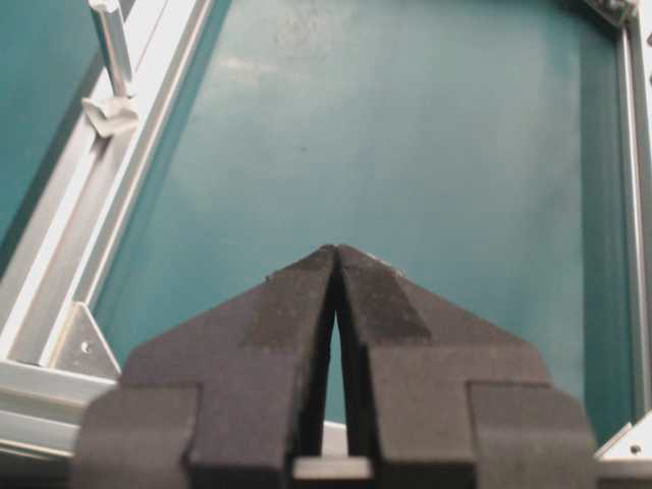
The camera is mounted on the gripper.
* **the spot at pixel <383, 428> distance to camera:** 0.069 m
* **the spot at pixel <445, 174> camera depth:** 0.346 m
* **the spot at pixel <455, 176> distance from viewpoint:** 0.345 m
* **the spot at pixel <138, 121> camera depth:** 0.313 m
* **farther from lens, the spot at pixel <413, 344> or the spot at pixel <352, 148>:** The spot at pixel <352, 148>
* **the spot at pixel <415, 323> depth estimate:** 0.090 m
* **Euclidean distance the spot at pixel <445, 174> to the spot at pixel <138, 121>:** 0.160 m
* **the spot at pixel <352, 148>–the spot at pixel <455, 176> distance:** 0.057 m
